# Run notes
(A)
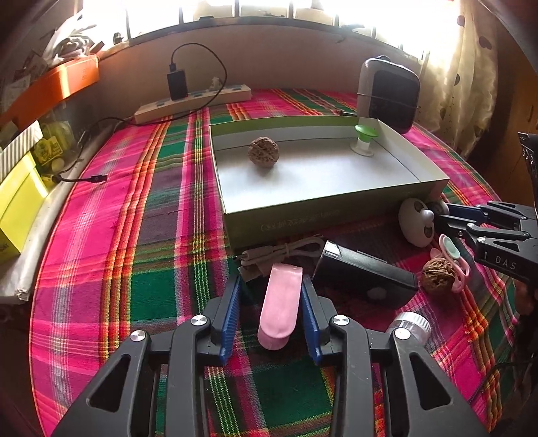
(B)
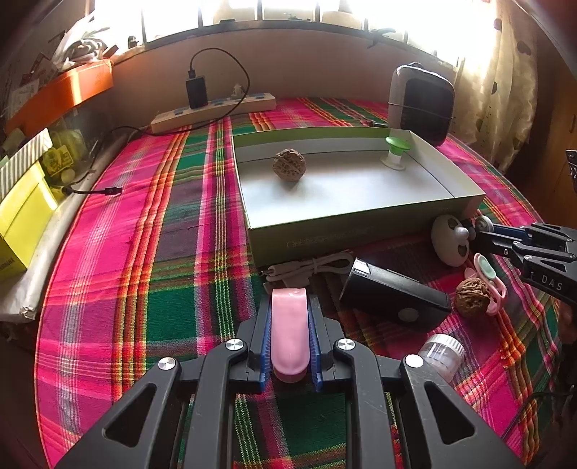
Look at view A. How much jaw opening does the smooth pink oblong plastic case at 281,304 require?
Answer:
The smooth pink oblong plastic case at 281,304 measures 18 mm across.
